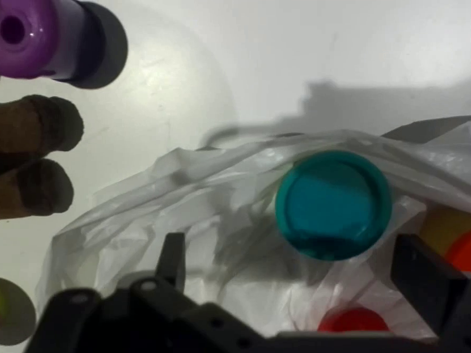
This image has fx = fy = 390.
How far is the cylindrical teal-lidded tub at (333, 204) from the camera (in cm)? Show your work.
True size ≈ 5.1 cm
Edge pixels: (275, 205), (392, 205)
Size in the image = 392 - 275 = 117 px
Depth = focal length × true size / size in the image = 390 × 5.1 / 117 = 17.0 cm
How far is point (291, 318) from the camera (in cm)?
24.3
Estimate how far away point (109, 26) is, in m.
0.22
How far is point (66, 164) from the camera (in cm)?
24.3
